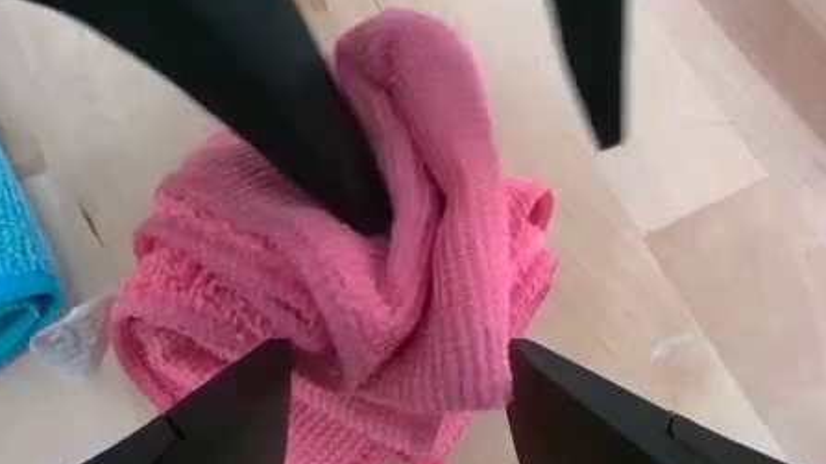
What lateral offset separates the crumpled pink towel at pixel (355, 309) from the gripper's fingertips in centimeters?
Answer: left: 1.0
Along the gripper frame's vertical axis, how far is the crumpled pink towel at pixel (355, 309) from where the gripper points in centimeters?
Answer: up: 1.5
